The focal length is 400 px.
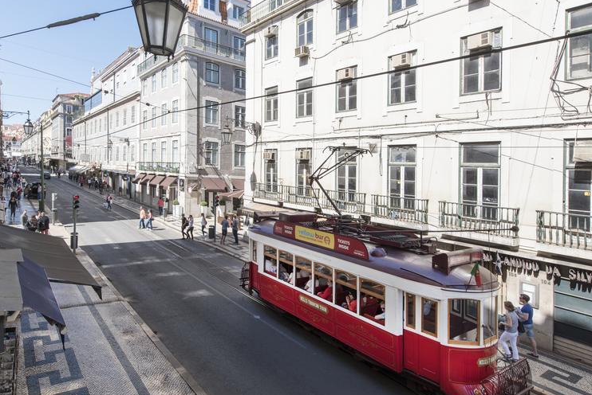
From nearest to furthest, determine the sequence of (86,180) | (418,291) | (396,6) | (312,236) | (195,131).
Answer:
(418,291) < (312,236) < (396,6) < (195,131) < (86,180)

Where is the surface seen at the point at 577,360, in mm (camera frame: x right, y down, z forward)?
(7835, 4540, 12069)

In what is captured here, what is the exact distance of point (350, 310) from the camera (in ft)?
34.1

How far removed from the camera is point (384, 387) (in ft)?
32.2

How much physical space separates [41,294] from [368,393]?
7.20 m

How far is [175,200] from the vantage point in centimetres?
3421

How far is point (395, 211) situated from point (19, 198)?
131 ft

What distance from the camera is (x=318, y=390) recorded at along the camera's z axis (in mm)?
9456

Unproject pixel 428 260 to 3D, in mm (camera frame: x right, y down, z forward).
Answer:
(2962, 1418, 9375)

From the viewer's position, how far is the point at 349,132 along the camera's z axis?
17975 mm

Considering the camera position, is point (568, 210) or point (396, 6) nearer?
point (568, 210)

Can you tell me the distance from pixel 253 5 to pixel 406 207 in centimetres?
1593

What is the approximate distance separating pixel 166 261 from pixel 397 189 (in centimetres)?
1177

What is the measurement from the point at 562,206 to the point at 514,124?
276cm

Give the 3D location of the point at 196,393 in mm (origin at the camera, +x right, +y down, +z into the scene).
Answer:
(-2228, 4326, 8942)

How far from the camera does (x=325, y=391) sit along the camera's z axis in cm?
944

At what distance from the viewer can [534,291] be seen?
1262 centimetres

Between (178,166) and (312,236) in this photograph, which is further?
(178,166)

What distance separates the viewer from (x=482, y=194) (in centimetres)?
1375

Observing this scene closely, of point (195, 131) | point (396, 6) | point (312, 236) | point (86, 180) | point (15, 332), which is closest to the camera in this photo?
point (15, 332)

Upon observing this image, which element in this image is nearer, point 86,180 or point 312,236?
point 312,236

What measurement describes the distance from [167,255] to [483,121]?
16214 mm

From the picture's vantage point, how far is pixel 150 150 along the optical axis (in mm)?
38015
